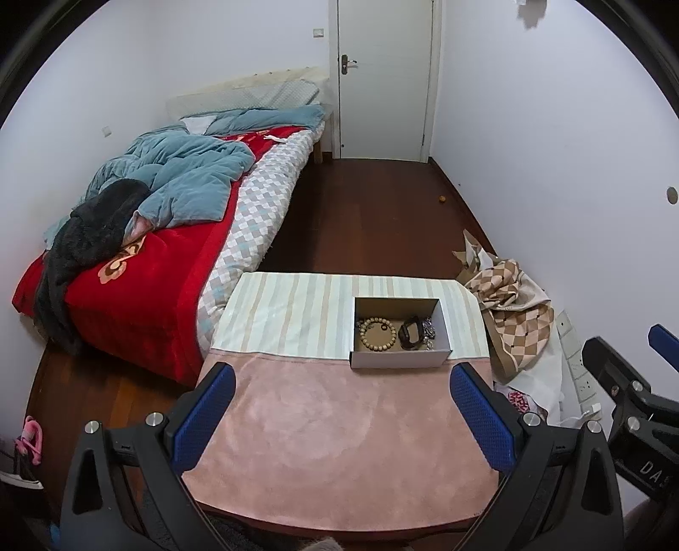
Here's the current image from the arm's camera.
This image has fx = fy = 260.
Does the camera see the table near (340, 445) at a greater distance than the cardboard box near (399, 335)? Nope
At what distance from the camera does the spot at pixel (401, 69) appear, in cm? 158.3
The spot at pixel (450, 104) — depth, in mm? 1542
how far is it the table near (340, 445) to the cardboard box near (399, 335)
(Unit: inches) 9.6
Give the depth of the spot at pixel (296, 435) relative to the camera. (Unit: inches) 15.2
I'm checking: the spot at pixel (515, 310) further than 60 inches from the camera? Nope
